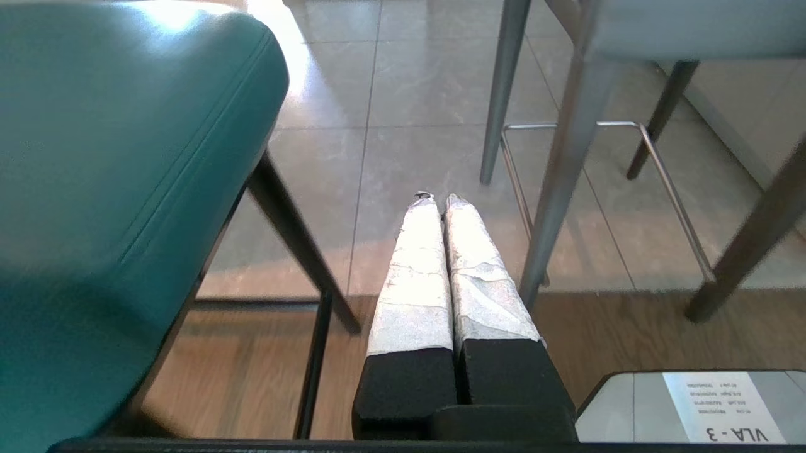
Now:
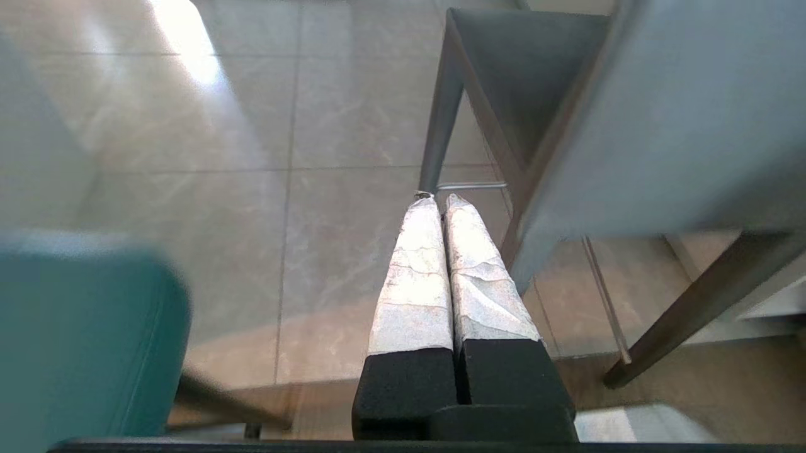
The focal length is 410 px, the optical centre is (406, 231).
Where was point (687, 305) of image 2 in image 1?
[776, 192]
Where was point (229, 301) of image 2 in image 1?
[309, 228]
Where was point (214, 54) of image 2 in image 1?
[305, 42]
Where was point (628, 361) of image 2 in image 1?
[711, 280]
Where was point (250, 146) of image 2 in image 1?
[332, 110]
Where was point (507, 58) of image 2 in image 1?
out of view
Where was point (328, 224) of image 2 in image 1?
[400, 170]
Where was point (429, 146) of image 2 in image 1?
[496, 73]
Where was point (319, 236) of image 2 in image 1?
[392, 180]
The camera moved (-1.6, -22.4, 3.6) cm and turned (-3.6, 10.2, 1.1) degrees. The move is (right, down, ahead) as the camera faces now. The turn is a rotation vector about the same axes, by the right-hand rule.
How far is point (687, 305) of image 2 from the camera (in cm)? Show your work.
In image 1: (776, 192)
Lens distortion: small
Without the rotation = (776, 192) rotated by (3.6, -10.2, -1.1) degrees = (662, 167)
Shift in y = 167 - 305 = -138 px
Pixels from centre = 167 - 231 = -64 px
Depth = (focal length * move down - pixels from centre * move ahead) / shift = (410 * (-22.4) - (-64) * 3.6) / (-138) = (-9184 - (-230.4)) / (-138) = -8953.6 / (-138) = 64.9 cm
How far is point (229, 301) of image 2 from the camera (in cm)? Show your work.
In image 1: (309, 228)
Lens distortion: small
Without the rotation = (309, 228) rotated by (3.6, -10.2, -1.1) degrees = (227, 204)
Shift in y = 204 - 301 = -97 px
Pixels from centre = 204 - 231 = -27 px
Depth = (focal length * move down - pixels from centre * move ahead) / shift = (410 * (-22.4) - (-27) * 3.6) / (-97) = (-9184 - (-97.2)) / (-97) = -9086.8 / (-97) = 93.7 cm
